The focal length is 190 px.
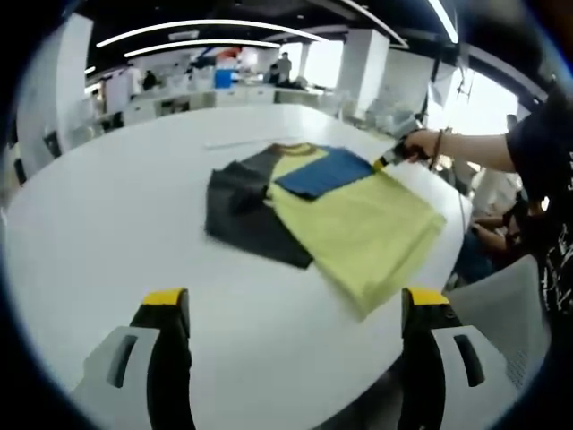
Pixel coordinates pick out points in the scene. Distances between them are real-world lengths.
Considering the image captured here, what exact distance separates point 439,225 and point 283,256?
35.8cm

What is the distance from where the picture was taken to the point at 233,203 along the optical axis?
293 millimetres

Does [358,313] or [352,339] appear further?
[358,313]

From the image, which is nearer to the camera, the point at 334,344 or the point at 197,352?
the point at 197,352

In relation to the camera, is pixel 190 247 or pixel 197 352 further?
pixel 190 247

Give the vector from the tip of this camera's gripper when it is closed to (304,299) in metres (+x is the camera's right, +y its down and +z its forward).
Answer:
(0.015, 0.047, 0.070)

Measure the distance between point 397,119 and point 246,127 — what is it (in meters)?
0.494

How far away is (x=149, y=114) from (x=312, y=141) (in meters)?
2.037

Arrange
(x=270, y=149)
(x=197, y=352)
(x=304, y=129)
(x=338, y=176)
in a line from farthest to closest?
1. (x=304, y=129)
2. (x=270, y=149)
3. (x=338, y=176)
4. (x=197, y=352)

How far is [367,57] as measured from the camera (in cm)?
287.8

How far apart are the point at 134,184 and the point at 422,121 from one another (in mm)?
1199

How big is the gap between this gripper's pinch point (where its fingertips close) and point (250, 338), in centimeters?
8.7

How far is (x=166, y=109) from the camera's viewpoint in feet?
9.924

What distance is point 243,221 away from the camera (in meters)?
0.268

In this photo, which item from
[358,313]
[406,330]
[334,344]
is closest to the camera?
[406,330]

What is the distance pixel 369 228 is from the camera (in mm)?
296

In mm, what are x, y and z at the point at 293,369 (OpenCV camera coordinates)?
(0, 147, 132)

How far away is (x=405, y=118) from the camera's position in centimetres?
34.3

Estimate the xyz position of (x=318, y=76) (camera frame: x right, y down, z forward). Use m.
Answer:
(0.714, -3.906, 4.495)

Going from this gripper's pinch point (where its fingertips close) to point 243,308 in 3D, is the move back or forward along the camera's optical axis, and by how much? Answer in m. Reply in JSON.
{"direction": "forward", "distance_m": 0.051}

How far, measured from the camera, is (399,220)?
32.5cm

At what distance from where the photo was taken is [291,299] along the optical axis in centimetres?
19.2

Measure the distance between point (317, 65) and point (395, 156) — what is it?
18.847ft

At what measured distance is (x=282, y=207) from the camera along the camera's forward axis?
30.2 cm

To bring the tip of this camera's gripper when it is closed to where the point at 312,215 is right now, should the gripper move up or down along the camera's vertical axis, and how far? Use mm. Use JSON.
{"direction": "up", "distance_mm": 44}

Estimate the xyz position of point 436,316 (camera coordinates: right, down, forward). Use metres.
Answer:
(0.069, 0.051, 0.062)

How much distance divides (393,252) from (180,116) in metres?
0.990
